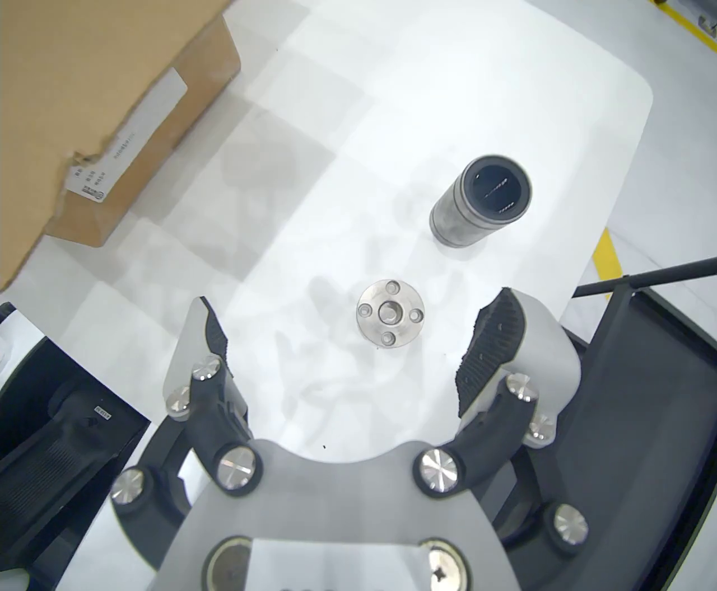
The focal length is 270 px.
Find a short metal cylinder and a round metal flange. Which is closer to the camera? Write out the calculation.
Short metal cylinder: at (489, 196), depth: about 20.3 cm
Round metal flange: at (389, 310), depth: about 22.8 cm
Comparison: 20.3 < 22.8
Closer to the camera: short metal cylinder
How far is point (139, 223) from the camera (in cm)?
25.2
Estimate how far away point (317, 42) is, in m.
0.272
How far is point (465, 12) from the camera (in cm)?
27.9
